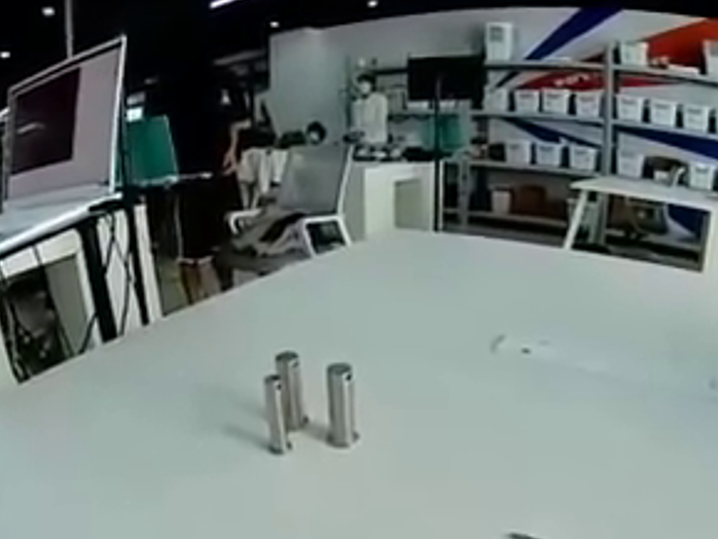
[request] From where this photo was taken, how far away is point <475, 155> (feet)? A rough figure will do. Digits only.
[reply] 19
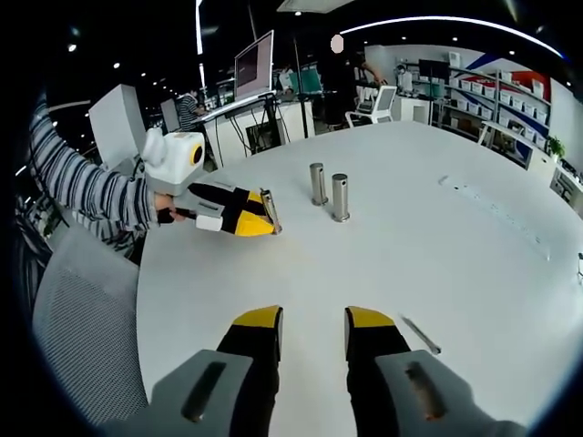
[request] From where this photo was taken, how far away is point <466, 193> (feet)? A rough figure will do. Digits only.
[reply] 1
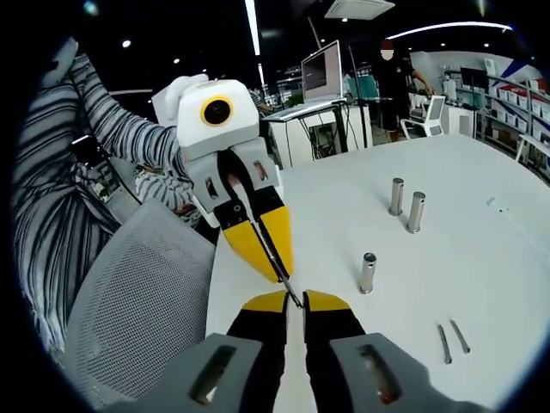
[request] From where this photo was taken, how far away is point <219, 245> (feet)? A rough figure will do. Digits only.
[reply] 1
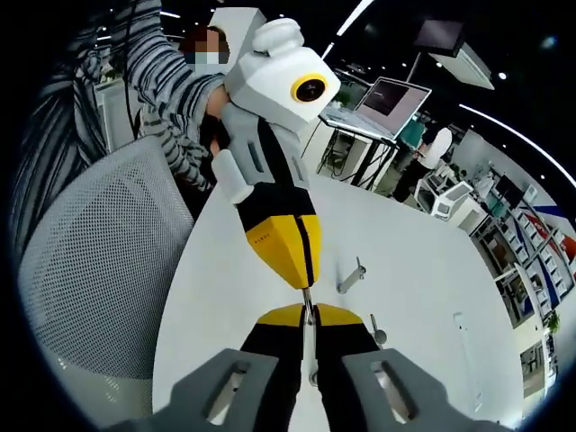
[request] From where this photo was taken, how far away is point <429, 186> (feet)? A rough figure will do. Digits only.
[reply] 6
